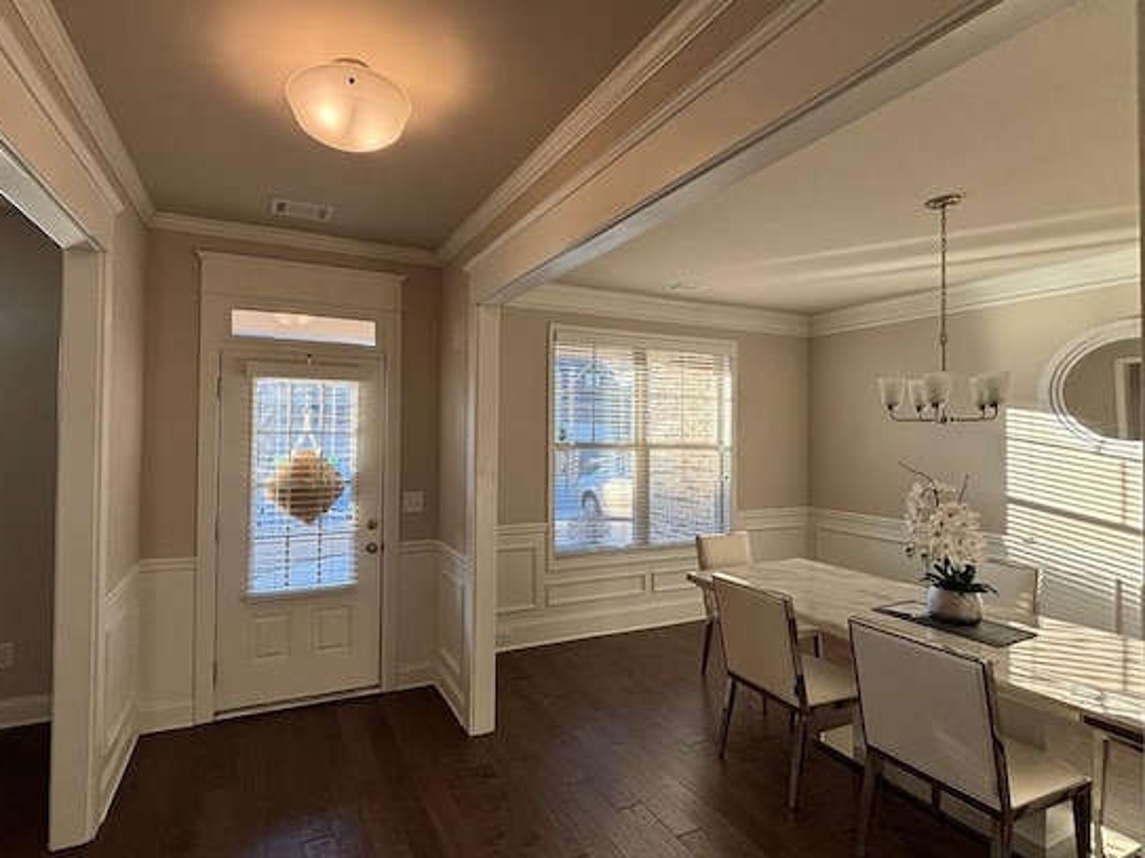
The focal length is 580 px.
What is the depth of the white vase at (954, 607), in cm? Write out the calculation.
Endpoints: (926, 602), (983, 610)
Physical size ≈ 25.1 cm
Size in the image = √((983 - 926)² + (610 - 602)²) = 58 px
Distance from the camera = focal length · physical size / size in the image = 580 · 25.1 / 58 = 251.0 cm
